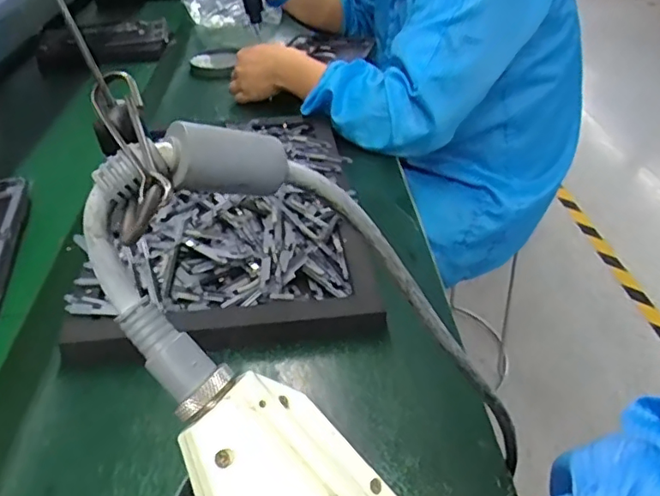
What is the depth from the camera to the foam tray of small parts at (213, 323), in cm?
61.2
